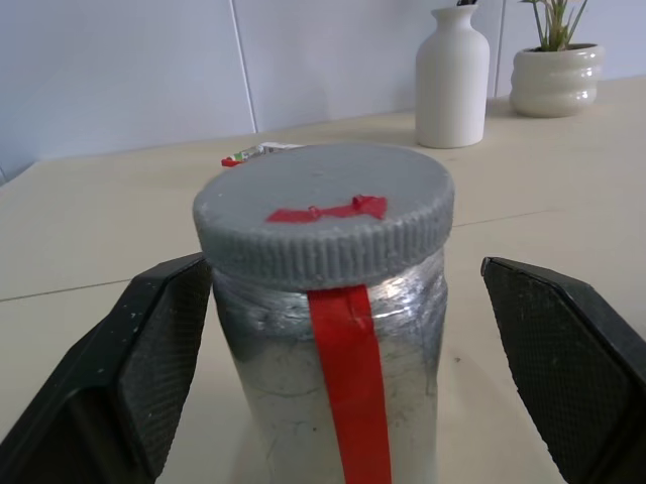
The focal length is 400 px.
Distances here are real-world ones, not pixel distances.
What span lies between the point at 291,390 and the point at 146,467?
2.6 cm

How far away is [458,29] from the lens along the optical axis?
1.326ft

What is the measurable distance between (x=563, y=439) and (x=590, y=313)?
0.023 meters

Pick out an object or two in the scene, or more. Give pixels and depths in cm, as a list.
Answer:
- jar (328,383): 7.0 cm

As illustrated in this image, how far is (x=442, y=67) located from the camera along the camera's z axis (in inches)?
16.46

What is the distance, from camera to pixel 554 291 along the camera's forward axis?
72 millimetres

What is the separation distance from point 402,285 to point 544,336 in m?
0.030

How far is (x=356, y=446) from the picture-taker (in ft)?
0.242

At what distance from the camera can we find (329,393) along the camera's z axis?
71mm

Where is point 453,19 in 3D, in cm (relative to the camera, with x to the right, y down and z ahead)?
(13.3, -22.9, 40.2)

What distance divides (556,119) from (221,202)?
59.7cm

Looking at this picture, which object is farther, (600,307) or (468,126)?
(468,126)

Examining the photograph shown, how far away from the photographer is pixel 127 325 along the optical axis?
0.063m

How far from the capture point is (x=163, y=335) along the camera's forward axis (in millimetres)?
67

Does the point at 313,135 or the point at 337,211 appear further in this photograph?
the point at 313,135

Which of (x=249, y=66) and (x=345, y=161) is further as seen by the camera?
(x=249, y=66)

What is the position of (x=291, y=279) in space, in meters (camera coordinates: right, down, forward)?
(-0.005, 0.006, 0.063)

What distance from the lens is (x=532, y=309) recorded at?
3.08 inches
